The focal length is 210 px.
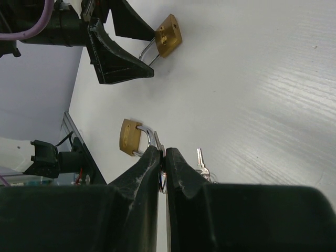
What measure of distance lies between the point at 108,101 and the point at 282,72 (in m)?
0.41

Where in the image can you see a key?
[162,150]

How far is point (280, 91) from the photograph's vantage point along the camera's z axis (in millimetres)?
211

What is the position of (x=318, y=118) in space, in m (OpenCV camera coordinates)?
(0.137, -0.005, 0.184)

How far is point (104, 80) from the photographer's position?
0.31 meters

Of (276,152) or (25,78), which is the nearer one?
(276,152)

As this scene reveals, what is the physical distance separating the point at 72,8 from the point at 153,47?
15.0cm

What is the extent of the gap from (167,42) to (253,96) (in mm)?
174

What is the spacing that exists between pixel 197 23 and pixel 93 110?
39.6 cm

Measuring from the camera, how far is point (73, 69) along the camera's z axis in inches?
30.20

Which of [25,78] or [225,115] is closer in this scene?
[225,115]

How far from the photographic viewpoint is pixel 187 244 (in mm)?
52

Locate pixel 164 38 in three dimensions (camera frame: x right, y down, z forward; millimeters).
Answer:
(-4, -143, 339)

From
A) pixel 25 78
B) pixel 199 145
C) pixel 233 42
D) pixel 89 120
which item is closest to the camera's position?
pixel 233 42

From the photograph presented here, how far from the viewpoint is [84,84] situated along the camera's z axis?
0.67m

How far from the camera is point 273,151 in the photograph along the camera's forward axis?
0.21m

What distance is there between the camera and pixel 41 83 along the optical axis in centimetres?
72.9

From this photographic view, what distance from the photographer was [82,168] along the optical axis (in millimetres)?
591
